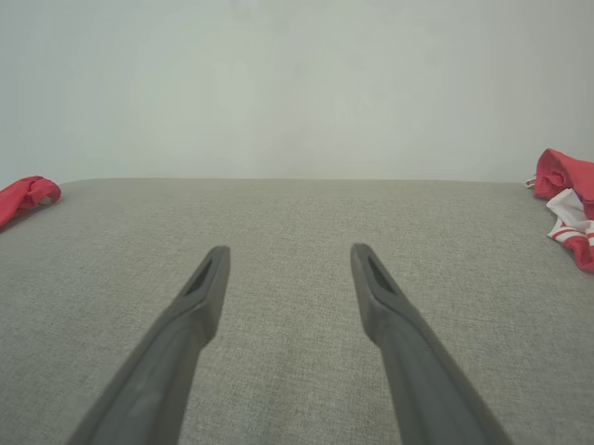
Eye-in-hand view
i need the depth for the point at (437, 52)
46.5 centimetres
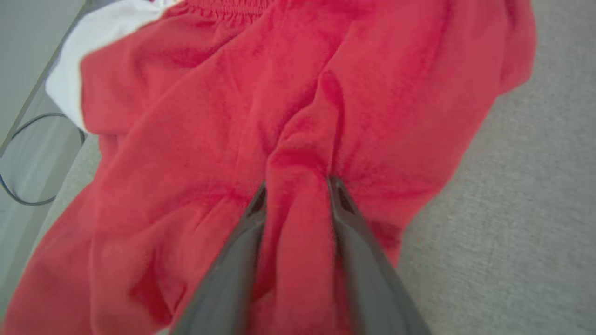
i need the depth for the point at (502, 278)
8.6 centimetres
